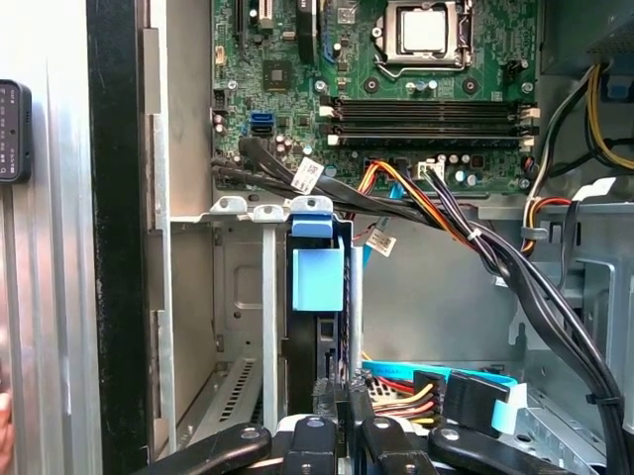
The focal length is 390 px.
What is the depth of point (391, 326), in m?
0.329
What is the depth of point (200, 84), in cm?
27.2
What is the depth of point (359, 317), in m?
0.177
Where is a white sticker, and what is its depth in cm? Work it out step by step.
Pixel: (309, 172)
Endpoints: (300, 190), (314, 161)
Size in the image = √((314 - 300)² + (190 - 161)²) = 32 px
Physical size ≈ 2.0 cm
Distance = focal length × physical size / size in the image = 390 × 2.0 / 32 = 24.4 cm
